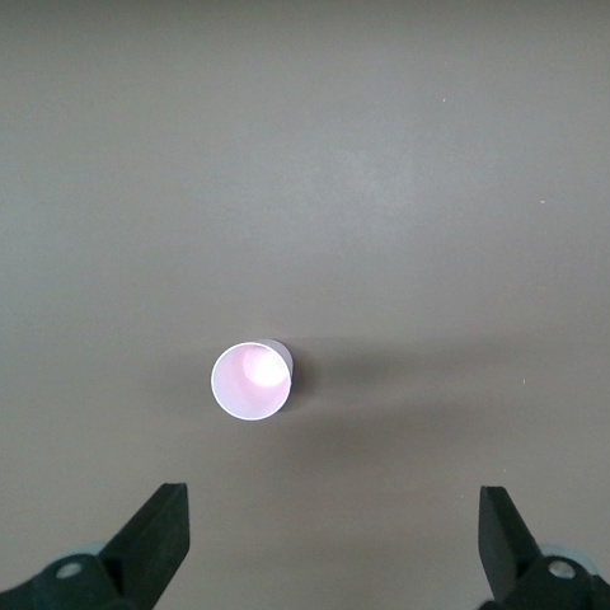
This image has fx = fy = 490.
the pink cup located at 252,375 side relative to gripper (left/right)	Left
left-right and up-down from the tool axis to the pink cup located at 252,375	Left: 11.8 cm, down: 4.3 cm
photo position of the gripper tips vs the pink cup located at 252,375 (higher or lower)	Lower
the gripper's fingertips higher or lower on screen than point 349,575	Higher
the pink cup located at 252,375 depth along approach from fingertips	37.7 cm
